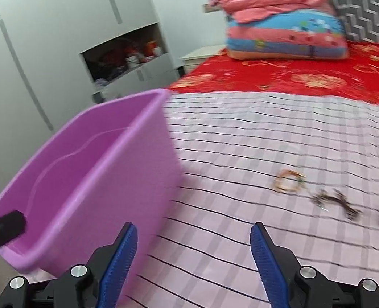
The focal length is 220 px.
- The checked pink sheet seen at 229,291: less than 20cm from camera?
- No.
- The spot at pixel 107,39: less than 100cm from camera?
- No.
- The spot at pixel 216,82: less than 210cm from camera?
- Yes.
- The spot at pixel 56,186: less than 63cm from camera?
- Yes.
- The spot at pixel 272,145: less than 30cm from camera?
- No.
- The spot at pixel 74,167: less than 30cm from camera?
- No.
